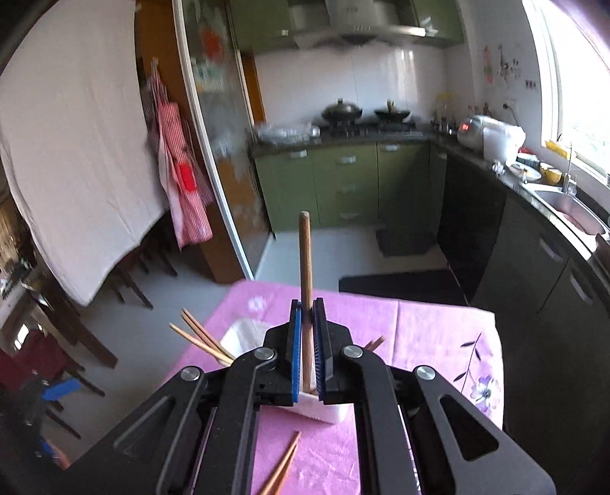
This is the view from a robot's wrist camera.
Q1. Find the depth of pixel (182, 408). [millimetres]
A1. Looks like 52 millimetres.

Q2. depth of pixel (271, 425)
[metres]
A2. About 0.279 metres from the camera.

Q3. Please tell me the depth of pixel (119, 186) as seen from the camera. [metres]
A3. 0.785 metres from the camera.

